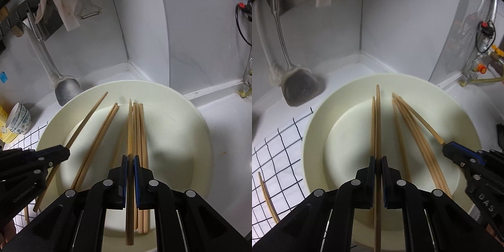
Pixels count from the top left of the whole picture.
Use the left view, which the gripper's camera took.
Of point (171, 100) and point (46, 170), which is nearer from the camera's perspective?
point (46, 170)

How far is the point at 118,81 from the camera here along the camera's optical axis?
0.760 feet

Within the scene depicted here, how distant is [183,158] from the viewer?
167 millimetres

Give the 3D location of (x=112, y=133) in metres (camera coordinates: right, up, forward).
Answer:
(-0.026, -0.015, 0.227)

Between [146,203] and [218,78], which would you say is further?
[218,78]

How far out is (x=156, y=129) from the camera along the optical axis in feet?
0.69

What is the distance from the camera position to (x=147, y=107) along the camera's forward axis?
242 millimetres

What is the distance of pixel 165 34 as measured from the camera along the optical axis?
13.0cm

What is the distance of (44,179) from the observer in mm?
80

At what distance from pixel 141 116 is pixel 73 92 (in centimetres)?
23.3

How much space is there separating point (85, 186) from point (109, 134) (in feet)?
0.35

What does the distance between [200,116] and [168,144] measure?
72mm

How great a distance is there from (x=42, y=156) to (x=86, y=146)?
0.382 ft

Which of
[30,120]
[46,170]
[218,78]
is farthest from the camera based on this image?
[30,120]

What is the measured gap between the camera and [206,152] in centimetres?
12.3

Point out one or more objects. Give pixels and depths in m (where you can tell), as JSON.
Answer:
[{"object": "cream round basin", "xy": [202, 135], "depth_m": 0.137}, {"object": "white counter", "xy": [245, 135]}]

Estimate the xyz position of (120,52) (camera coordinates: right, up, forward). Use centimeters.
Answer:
(-2.1, 26.2, 36.4)

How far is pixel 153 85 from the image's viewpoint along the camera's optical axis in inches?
8.05
